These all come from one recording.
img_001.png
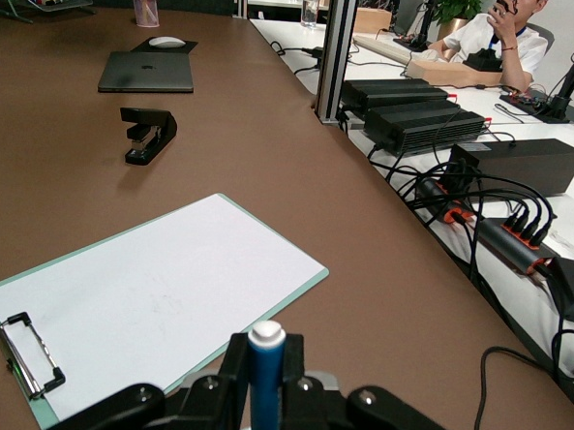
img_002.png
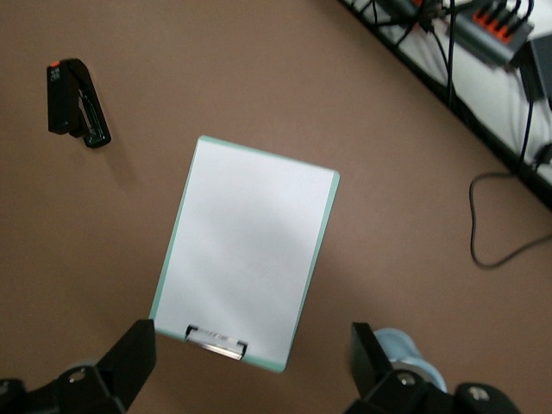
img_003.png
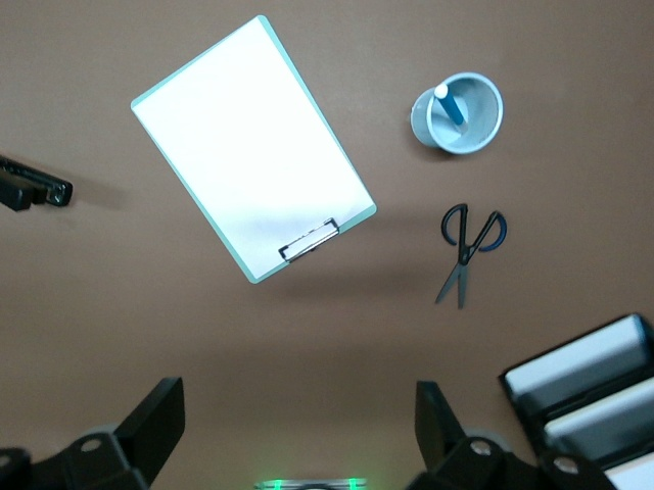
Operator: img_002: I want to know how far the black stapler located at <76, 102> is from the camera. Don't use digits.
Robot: four hundred seventy-two millimetres
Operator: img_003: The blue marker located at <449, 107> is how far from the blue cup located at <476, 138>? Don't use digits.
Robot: fifty-four millimetres
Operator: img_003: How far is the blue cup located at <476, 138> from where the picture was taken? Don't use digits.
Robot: four hundred ninety-four millimetres
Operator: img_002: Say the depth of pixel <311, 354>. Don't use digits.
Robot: four hundred ninety-two millimetres
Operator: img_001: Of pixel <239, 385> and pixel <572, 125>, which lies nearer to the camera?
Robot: pixel <239, 385>
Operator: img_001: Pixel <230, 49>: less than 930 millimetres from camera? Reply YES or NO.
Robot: NO
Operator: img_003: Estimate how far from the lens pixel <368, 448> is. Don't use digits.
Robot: six hundred eighty millimetres
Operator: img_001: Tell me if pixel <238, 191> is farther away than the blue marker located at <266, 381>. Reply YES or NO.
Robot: YES
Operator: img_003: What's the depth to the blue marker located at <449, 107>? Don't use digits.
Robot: four hundred seventy-two millimetres
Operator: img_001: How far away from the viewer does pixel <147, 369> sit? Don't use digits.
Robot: three hundred thirty-two millimetres
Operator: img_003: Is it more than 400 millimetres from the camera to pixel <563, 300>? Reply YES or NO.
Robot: YES
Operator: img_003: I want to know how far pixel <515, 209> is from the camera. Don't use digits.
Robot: five hundred eighty-three millimetres
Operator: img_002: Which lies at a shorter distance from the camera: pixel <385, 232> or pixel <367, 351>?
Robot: pixel <367, 351>
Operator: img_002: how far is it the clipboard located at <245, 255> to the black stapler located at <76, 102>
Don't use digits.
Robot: three hundred twenty-eight millimetres
